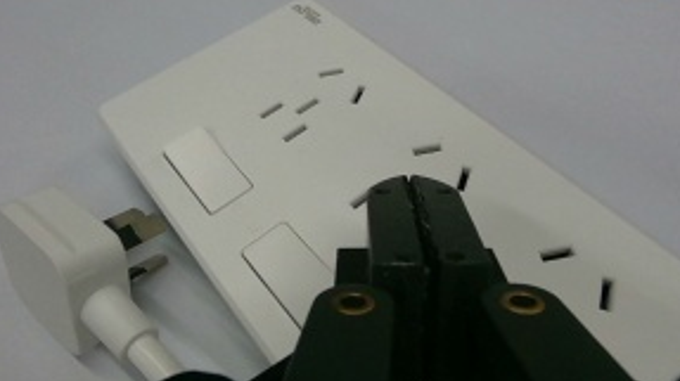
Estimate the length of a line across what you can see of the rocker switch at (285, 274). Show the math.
Actual size ≈ 1.4 cm
Opposite edges: (268, 291), (311, 250)
Size in the image = √((311 − 268)² + (291 − 250)²) = 59 px
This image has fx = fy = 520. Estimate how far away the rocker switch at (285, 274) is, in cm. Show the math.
Depth = focal length × actual size / size in the image = 520 × 1.4 / 59 = 12.3 cm
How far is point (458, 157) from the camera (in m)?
0.140
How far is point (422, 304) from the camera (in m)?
0.077
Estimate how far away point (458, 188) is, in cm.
13.7
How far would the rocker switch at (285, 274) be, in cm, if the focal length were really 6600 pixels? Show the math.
Depth = focal length × actual size / size in the image = 6600 × 1.4 / 59 = 156.6 cm
